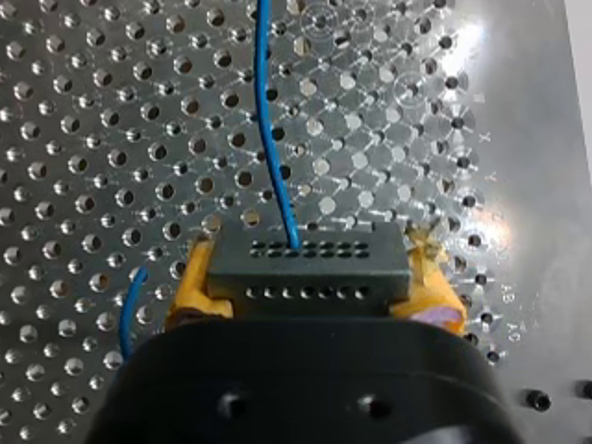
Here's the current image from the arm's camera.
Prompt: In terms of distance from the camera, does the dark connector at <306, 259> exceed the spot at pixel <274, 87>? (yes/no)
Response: No.

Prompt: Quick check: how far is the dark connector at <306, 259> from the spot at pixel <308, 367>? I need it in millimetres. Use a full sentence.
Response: The spot at pixel <308, 367> lies at a distance from the dark connector at <306, 259> of about 42 mm.

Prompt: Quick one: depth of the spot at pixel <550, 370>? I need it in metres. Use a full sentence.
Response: Looking through the camera, the spot at pixel <550, 370> is about 0.283 m away.

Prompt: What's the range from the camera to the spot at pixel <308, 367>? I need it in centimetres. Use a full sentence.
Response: From where the picture was taken, the spot at pixel <308, 367> is about 7.9 cm away.

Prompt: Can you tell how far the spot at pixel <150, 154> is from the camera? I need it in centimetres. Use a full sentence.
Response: The camera is separated from the spot at pixel <150, 154> by 28.2 cm.

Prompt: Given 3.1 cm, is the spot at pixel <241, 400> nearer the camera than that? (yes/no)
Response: No.

